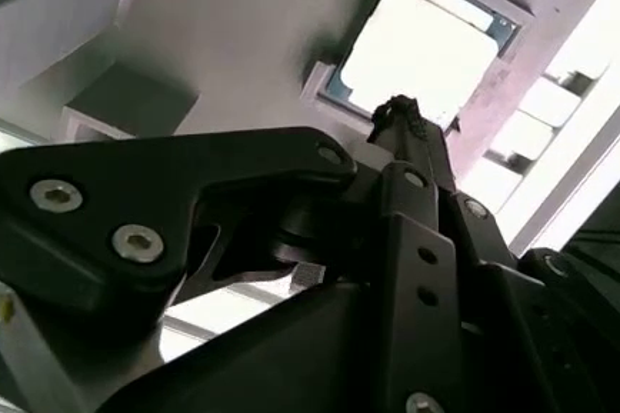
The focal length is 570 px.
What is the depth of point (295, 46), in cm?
20.5
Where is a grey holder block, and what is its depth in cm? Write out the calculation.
Position in the image: (123, 105)
Edge pixels: (69, 102), (193, 102)
Size in pixels = 193 - 69 = 124 px
Real size ≈ 4.4 cm
Distance = focal length × real size / size in pixels = 570 × 4.4 / 124 = 20.2 cm
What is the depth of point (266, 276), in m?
0.114
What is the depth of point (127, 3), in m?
0.197
